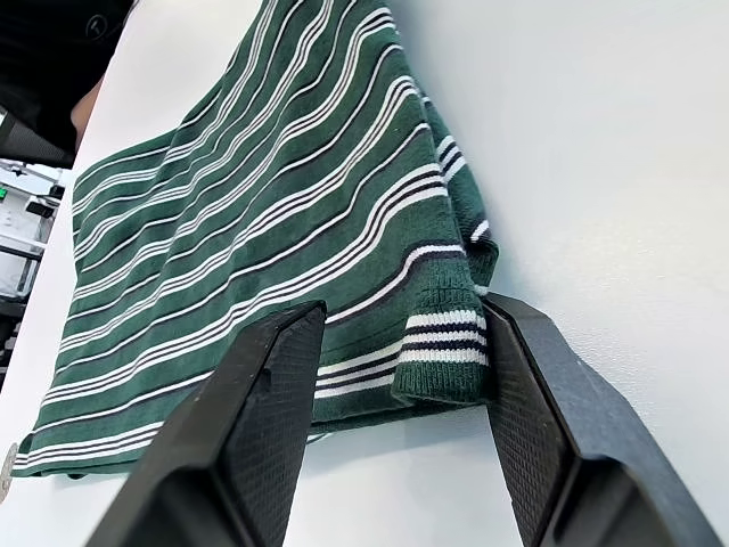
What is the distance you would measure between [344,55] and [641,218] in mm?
142

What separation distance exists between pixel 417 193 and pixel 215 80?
0.820 feet

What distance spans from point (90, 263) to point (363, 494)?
1.007ft

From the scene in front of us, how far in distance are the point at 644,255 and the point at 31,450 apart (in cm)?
37.3

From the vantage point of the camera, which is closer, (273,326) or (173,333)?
(273,326)

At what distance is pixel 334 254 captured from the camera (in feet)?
0.459

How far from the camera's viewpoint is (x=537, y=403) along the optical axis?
5.9cm

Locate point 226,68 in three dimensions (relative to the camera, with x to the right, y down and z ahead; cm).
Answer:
(-11.6, -17.4, 27.0)

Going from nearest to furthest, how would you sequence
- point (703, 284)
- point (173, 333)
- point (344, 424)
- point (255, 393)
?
point (255, 393) → point (703, 284) → point (344, 424) → point (173, 333)

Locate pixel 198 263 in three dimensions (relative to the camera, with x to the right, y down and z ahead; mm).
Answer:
(-107, -17, 210)

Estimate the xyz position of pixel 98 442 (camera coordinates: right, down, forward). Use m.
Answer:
(-0.168, 0.091, 0.209)

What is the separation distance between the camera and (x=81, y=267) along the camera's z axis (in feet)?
0.984

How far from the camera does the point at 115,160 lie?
1.017ft

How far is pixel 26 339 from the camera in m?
0.352

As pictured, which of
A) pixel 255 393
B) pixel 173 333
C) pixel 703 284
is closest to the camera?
pixel 255 393

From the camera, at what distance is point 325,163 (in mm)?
159

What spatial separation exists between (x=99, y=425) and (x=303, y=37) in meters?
0.260

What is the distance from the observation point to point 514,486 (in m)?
0.070

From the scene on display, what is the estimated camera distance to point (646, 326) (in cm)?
9.0

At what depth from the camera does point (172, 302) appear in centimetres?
21.1

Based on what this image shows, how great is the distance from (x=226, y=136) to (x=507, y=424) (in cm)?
24.9

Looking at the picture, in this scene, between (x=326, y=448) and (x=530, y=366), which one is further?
(x=326, y=448)

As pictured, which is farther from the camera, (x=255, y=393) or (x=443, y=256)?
(x=443, y=256)
